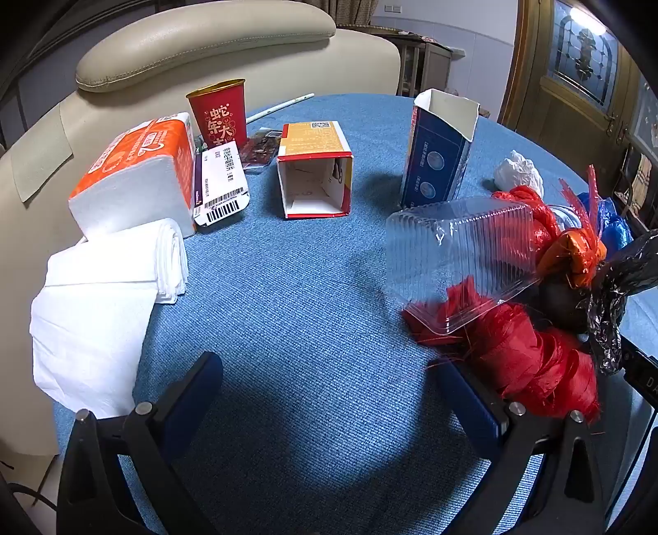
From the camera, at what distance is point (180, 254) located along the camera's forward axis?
138mm

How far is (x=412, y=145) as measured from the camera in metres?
0.14

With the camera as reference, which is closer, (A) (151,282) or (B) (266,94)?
(A) (151,282)

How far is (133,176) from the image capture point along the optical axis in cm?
11.2

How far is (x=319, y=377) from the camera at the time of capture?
11.2 cm

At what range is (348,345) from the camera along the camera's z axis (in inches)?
4.77

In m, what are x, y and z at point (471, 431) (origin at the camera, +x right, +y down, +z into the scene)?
(0.054, 0.055, 0.070)

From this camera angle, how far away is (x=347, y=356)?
118mm

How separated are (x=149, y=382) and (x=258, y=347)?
0.07m

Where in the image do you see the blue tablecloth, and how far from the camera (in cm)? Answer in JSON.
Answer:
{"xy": [288, 288], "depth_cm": 14.2}

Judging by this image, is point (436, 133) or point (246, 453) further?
point (436, 133)

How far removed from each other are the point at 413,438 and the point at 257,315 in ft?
0.33

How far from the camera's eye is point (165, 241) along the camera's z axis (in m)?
0.12

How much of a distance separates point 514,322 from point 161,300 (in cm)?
18.7

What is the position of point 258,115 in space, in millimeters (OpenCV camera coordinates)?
(-111, -270, 335)

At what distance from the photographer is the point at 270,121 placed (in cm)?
32.1

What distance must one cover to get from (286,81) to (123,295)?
0.50 m

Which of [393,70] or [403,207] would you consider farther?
[393,70]
